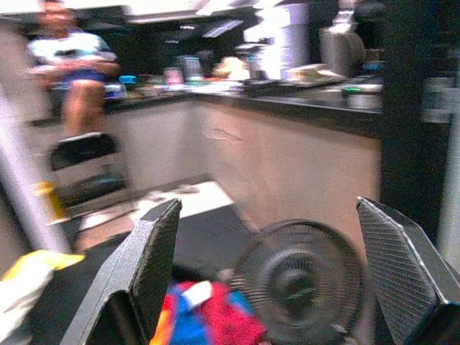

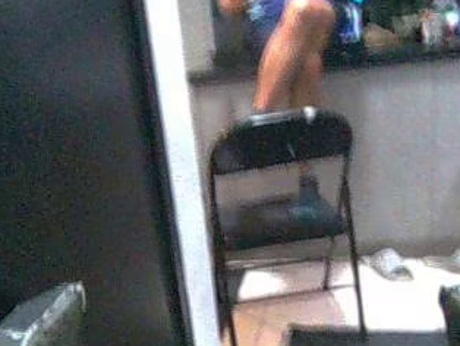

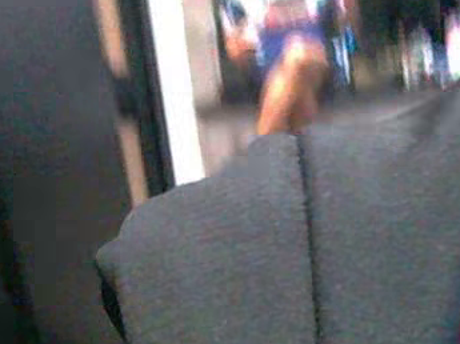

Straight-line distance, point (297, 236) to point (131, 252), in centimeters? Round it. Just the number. 2
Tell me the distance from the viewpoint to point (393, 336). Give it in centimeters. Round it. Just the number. 7
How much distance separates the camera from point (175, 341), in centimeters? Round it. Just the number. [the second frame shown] 104
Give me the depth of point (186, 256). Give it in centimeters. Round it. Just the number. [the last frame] 7
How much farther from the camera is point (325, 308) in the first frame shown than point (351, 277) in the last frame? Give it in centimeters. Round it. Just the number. 59
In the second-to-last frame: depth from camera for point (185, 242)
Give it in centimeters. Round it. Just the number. 108
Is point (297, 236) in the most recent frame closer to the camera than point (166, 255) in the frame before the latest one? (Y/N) Y
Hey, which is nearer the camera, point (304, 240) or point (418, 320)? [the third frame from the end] point (418, 320)
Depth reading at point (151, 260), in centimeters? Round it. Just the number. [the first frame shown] 8
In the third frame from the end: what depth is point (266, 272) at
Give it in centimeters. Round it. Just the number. 65
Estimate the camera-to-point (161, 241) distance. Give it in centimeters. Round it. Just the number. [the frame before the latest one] 101
